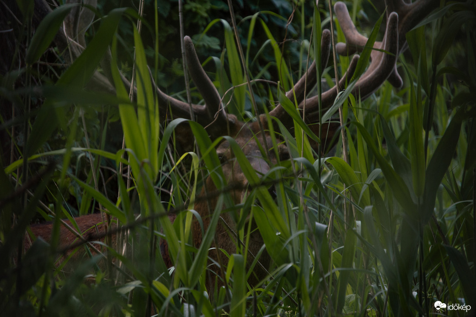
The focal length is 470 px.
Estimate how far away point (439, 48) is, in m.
0.908
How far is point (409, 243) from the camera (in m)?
0.952
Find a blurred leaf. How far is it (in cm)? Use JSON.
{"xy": [72, 80], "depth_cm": 80.8}
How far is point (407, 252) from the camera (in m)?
0.946
